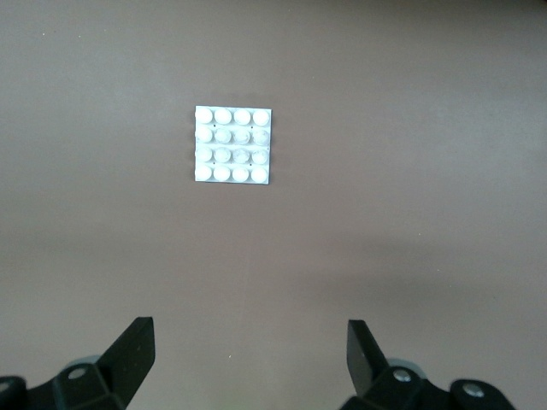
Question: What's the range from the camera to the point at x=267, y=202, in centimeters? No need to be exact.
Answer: About 59 cm.

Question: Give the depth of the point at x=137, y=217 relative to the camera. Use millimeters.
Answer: The camera is 589 mm from the point at x=137, y=217.

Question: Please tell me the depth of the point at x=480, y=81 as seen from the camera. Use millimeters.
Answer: Depth: 556 mm.

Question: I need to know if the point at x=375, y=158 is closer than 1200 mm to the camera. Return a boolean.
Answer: true

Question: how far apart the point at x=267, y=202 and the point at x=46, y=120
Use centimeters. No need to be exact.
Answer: About 40 cm.

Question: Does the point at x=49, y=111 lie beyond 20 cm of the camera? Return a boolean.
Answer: true

